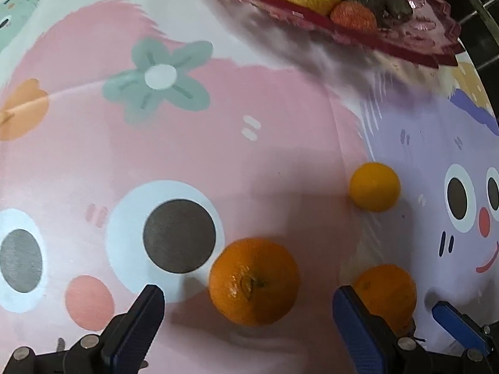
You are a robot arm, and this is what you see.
Does the smaller yellow-orange citrus at (375, 187) come before or after the image centre in a right-to-left scan? Answer in JSON. -> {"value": "before"}
Which way would a fan aimed from the large orange at (254, 282) at the smaller yellow-orange citrus at (375, 187) push the air, left or right as seen by the camera? Answer in JSON. -> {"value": "right"}
If the small red fruit at (353, 15) slid sideways at a constant speed, which way, right or left, would get it out of the photo sooner? Answer in JSON. -> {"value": "right"}
If the large orange at (254, 282) were shoved sideways into the small red fruit at (353, 15), which side of the large orange at (254, 282) would take the hit, left or right, as the camera sees it? Answer in JSON. -> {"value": "right"}
Suppose the picture is drawn on a screen starting at its top row. Which shows up first, the large orange at (254, 282) or the small red fruit at (353, 15)? Answer in JSON. -> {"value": "the small red fruit"}
